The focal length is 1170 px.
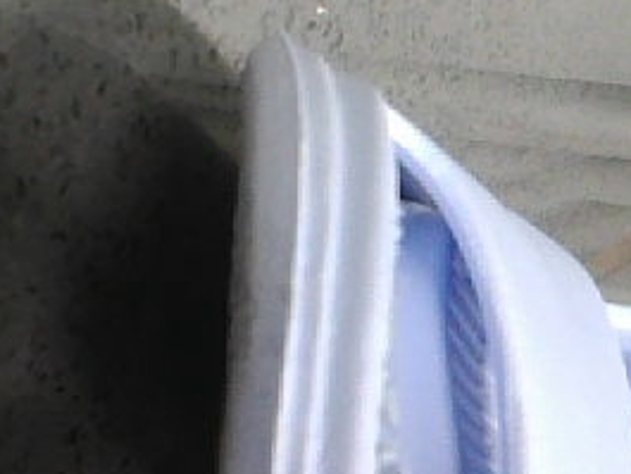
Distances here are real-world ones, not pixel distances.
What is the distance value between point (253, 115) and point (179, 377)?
8.7 centimetres

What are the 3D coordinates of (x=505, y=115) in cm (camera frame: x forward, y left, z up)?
(37.7, -6.1, 3.9)

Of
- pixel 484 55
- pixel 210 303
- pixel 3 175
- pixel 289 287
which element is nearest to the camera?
pixel 289 287

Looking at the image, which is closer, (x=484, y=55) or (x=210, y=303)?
(x=210, y=303)

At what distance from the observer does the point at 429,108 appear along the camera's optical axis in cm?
30.3

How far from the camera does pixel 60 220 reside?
160 mm

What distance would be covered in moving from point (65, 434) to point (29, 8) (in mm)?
62

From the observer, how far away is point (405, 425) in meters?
0.155

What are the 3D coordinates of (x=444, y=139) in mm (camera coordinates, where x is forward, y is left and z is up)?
(317, -35, 26)

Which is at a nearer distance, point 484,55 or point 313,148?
point 313,148

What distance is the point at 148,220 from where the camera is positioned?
7.17 inches

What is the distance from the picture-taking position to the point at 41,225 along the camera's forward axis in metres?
0.156

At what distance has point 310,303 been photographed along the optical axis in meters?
0.103

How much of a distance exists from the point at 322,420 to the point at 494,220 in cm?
6.5

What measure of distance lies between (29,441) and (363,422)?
0.078 metres

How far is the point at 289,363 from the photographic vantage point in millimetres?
100

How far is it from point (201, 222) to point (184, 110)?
0.021 m

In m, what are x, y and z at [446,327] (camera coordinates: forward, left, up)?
(0.163, -0.018, -0.012)

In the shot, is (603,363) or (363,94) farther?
(603,363)

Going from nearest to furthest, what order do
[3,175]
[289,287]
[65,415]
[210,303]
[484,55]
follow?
[289,287] < [3,175] < [65,415] < [210,303] < [484,55]

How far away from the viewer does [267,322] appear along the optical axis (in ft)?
0.336

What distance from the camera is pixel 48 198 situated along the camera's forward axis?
157 mm
